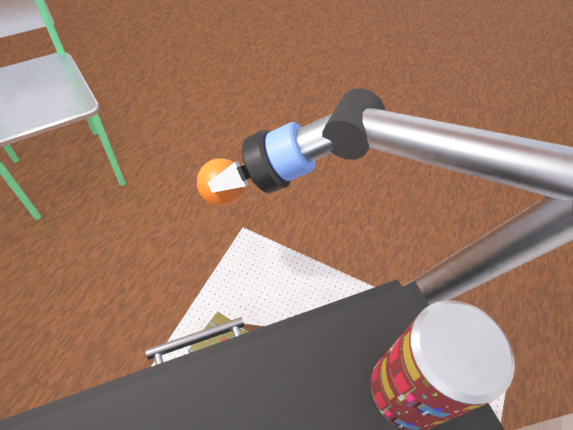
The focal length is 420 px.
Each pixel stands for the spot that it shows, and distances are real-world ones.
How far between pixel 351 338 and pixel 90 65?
8.426ft

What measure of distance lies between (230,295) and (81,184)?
1.472 m

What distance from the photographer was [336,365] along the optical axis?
1.230 ft

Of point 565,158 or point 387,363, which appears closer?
point 387,363

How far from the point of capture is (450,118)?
93.69 inches

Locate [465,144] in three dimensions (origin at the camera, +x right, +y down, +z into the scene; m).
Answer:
(0.173, -0.068, 0.408)

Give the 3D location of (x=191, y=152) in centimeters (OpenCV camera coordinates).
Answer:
(-47.8, -31.2, 211.3)

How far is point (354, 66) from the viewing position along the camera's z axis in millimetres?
2594

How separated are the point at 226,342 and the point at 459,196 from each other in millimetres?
1912

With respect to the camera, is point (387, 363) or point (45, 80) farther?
point (45, 80)

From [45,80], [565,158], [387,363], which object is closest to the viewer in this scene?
[387,363]

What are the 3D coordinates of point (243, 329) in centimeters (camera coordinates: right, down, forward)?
(-7.3, 19.2, 70.7)

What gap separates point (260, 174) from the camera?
0.536 metres

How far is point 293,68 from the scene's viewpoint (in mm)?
2546

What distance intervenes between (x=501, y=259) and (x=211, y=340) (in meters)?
0.459

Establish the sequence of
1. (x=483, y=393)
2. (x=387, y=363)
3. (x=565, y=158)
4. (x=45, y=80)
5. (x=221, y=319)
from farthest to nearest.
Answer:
(x=45, y=80) > (x=221, y=319) > (x=565, y=158) > (x=387, y=363) > (x=483, y=393)

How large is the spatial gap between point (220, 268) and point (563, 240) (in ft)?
1.915

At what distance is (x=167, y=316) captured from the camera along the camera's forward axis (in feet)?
5.348

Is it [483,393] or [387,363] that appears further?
[387,363]

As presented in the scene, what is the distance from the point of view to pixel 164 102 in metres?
2.307

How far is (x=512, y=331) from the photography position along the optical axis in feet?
5.523

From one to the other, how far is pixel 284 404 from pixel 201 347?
0.363 metres

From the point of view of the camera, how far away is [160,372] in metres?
0.371
